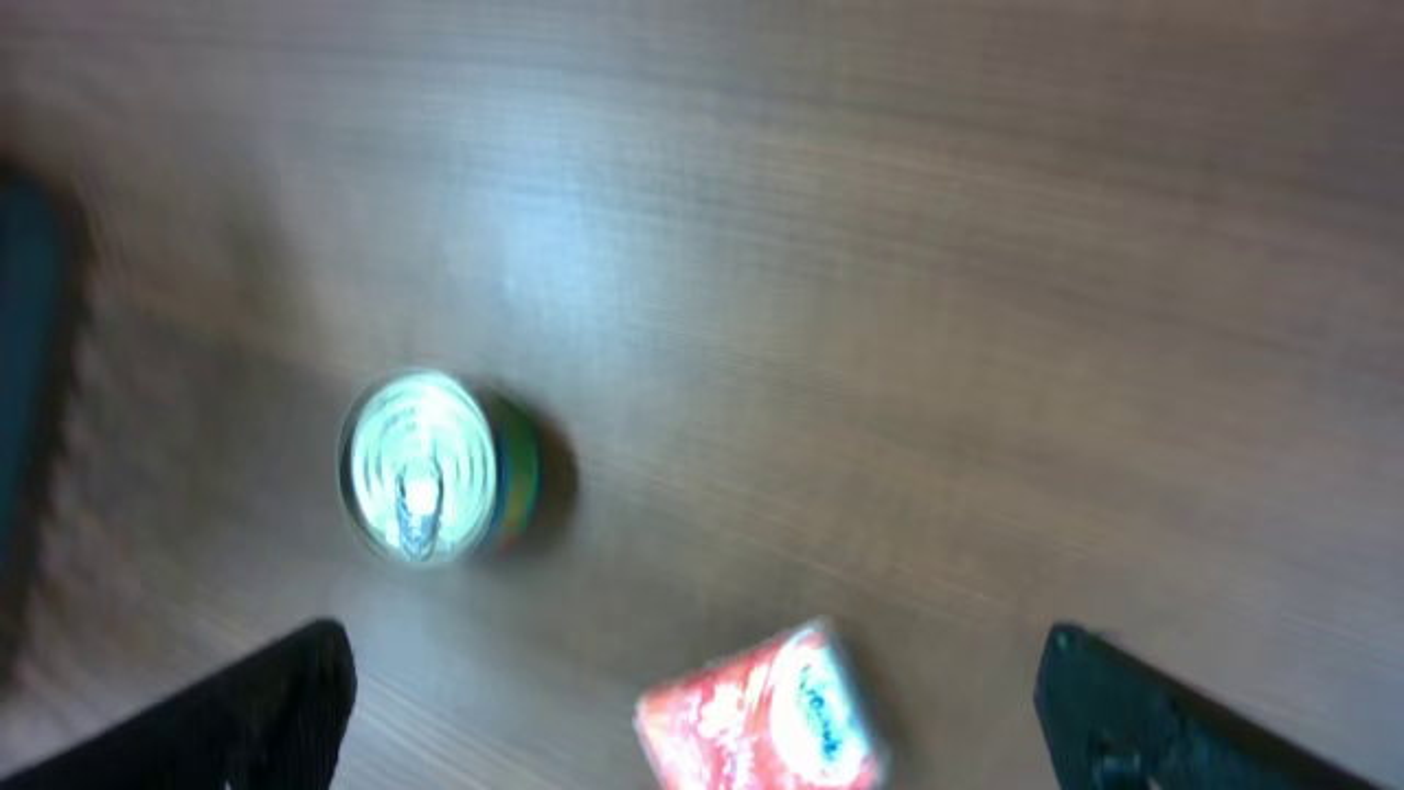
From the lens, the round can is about 27.4 centimetres away.
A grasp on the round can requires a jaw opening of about 8.1 centimetres.
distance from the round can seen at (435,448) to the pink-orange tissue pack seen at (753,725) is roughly 15.4 centimetres
